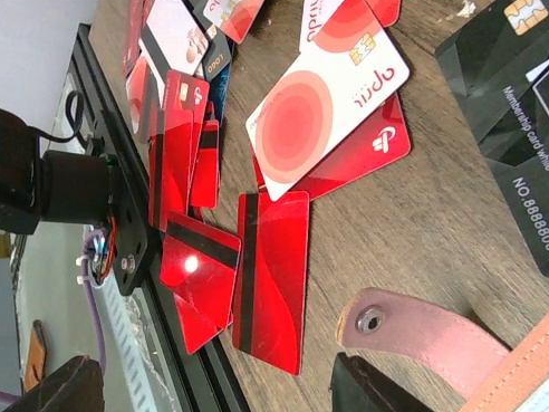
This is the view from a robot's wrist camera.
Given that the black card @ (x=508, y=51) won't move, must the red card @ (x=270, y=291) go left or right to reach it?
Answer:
Right.
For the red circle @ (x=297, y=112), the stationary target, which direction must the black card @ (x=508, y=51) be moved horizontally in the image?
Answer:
Left.
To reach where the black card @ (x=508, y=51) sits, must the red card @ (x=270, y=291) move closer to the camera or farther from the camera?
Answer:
Closer.
